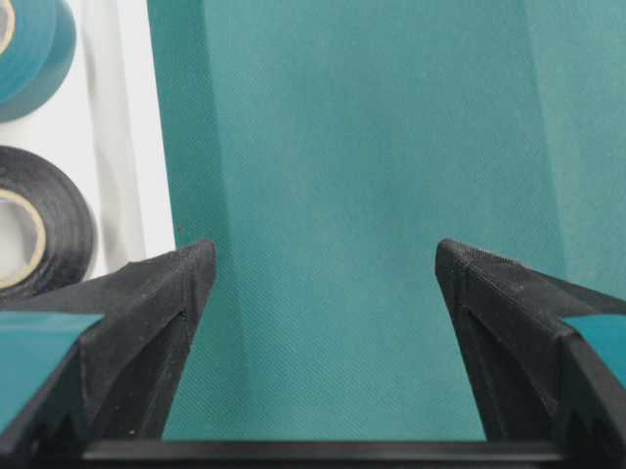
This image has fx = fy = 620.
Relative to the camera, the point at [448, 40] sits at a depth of 252 mm.
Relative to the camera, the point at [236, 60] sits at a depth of 258 mm.
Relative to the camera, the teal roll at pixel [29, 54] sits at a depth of 244 mm.
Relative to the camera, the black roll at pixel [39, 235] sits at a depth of 232 mm.
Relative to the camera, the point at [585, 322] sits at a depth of 97 mm.
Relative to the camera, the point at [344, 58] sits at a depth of 255 mm.
